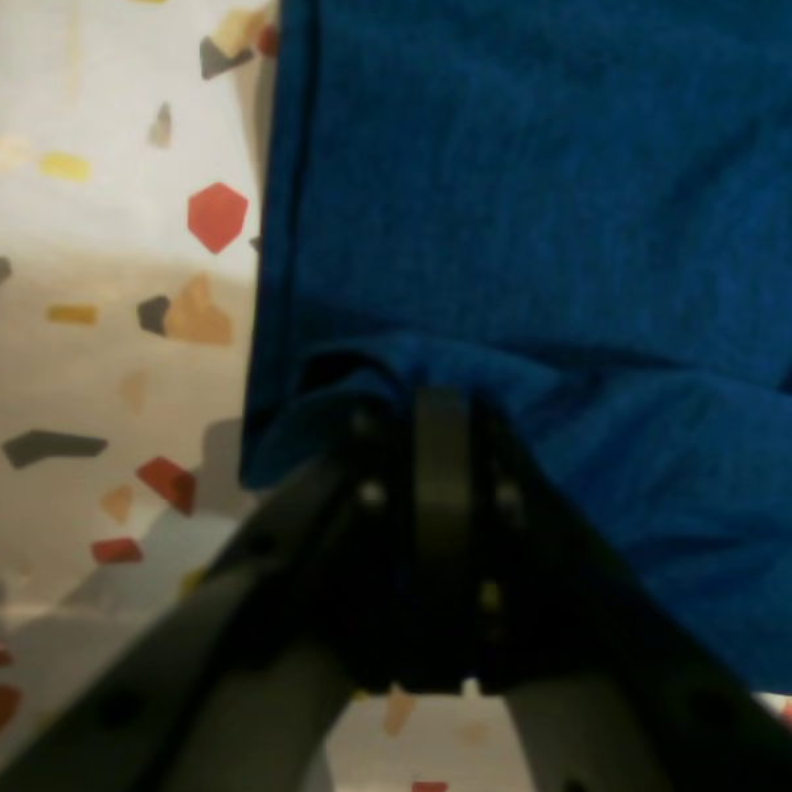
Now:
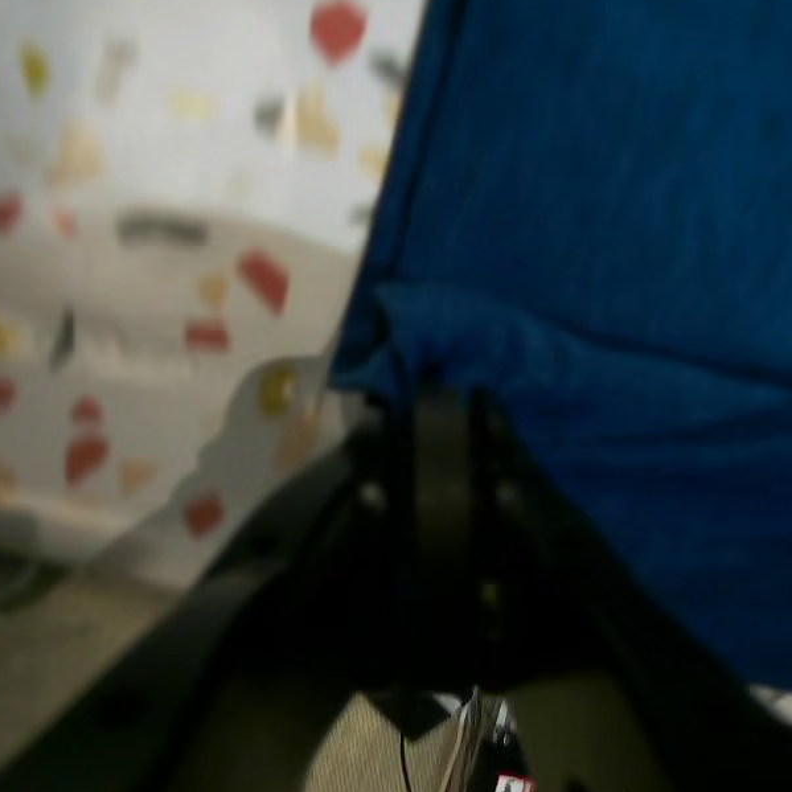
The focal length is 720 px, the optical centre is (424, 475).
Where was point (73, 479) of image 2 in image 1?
out of view
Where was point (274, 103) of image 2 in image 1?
[159, 302]
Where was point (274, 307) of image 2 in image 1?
[184, 508]
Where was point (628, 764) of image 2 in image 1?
on the gripper
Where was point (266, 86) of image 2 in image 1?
[149, 285]
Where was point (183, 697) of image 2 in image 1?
on the gripper
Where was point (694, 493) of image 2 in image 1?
hidden
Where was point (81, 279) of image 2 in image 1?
out of view
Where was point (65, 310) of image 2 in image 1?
out of view
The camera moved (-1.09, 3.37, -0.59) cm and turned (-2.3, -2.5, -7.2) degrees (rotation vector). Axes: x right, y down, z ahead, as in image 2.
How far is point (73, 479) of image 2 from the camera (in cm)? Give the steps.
Same point in image 1: out of view, so can't triangulate
Depth ≈ 15.0 cm
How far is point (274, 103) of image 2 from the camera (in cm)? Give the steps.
Same point in image 1: (159, 302)
Lens distortion: small
With the camera's turn undone = (159, 302) rotated by (2.3, 2.5, 7.2) degrees = (217, 244)
Shift in y = 244 − 103 = 141 px
Pixels from centre = 244 − 475 = -231 px
Depth = (focal length × move down − pixels from centre × move ahead) / shift = (720 × 3.37 − (-231) × (-0.59)) / 141 = (2426.4 − 136.29) / 141 = 2290.11 / 141 = 16.2 cm
